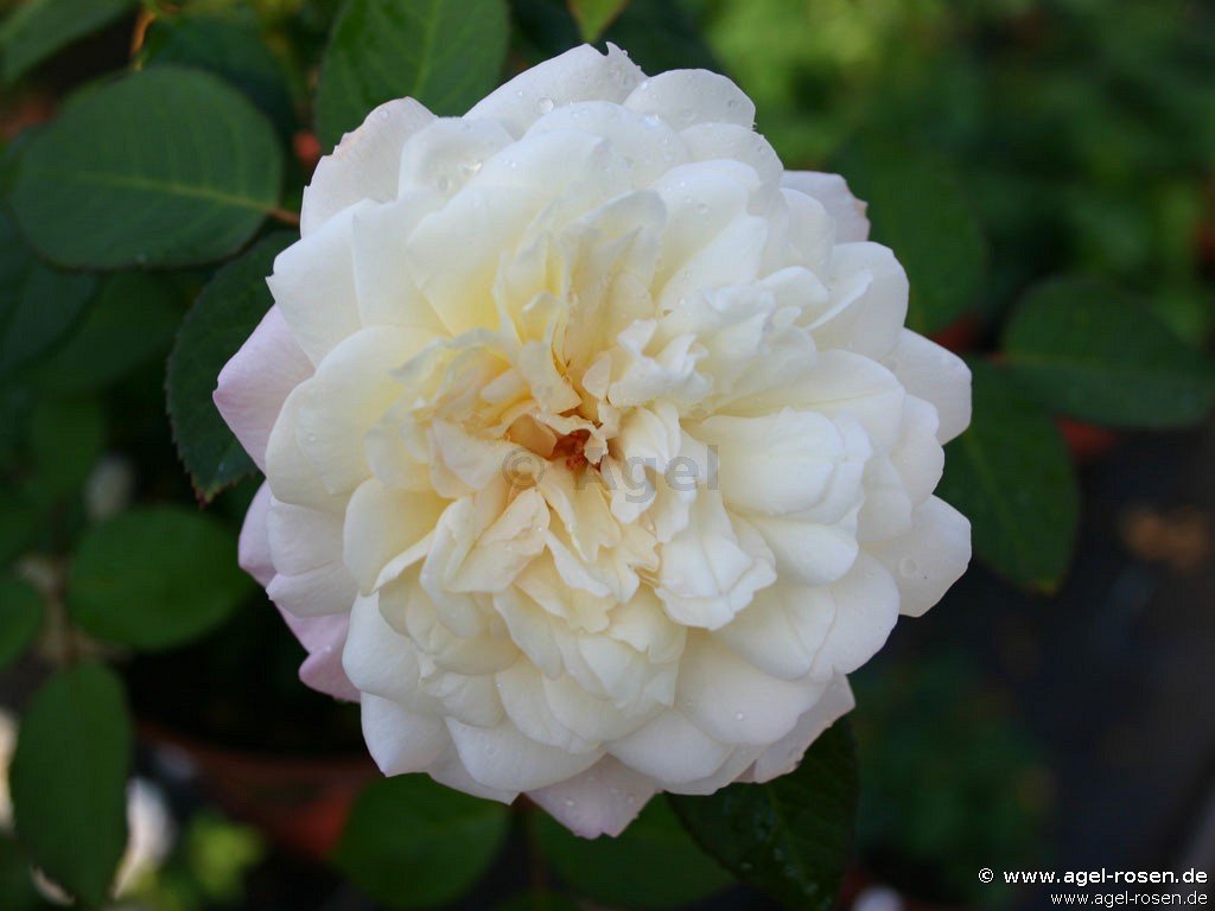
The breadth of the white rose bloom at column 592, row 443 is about 89 mm.
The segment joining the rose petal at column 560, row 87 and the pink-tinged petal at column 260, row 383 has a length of 52 mm.
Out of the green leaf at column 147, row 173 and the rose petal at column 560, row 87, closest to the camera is the rose petal.
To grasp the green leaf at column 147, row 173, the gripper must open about 29 mm.
